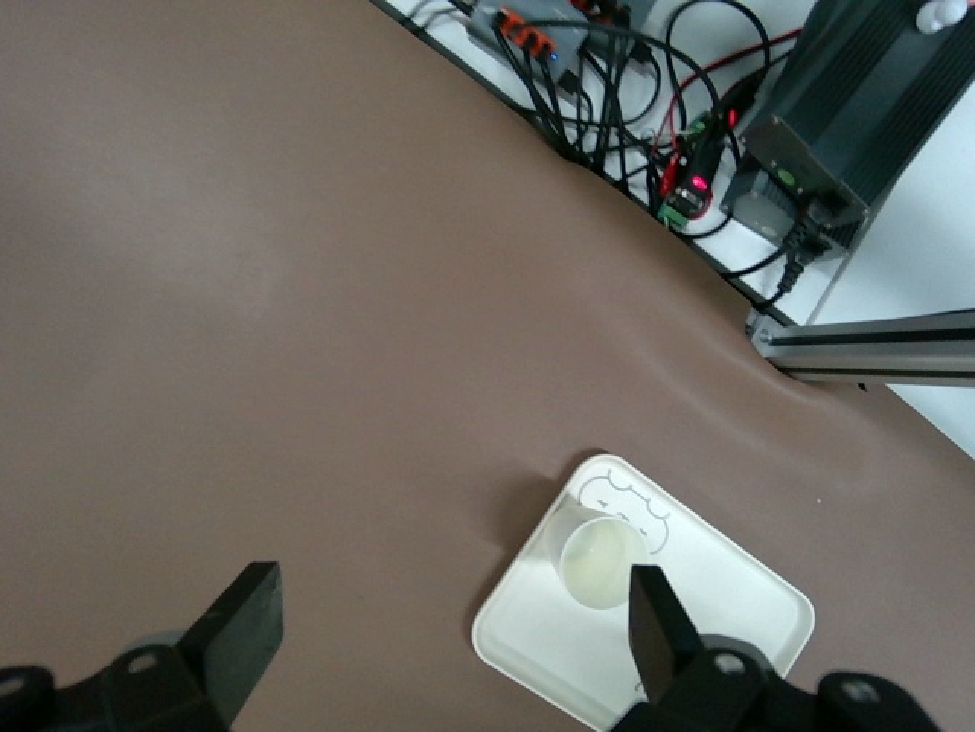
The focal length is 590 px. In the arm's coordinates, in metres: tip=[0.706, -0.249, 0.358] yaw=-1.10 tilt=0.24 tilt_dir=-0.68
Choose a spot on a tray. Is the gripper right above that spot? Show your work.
Tray: pixel (564, 648)
Where the gripper would land: (393, 448)
Offset right in the image ≈ 0.153 m
Offset up in the image ≈ -0.193 m
Image right, in the arm's axes = (cos(yaw), sin(yaw)) = (cos(-1.10), sin(-1.10)) = (0.454, -0.891)
Image up, in the arm's axes = (-sin(yaw), cos(yaw)) = (0.891, 0.454)
Move = offset right · image right + offset up · image up = 0.153 · (0.454, -0.891) + (-0.193) · (0.891, 0.454) = (-0.103, -0.224) m
Target = tip + move = (0.706, -0.249) + (-0.103, -0.224) = (0.603, -0.473) m
Distance to move = √((-0.103)² + (-0.224)²) = 0.247 m
Lined up (within 0.02 m)? 0.247 ≥ 0.02, so no
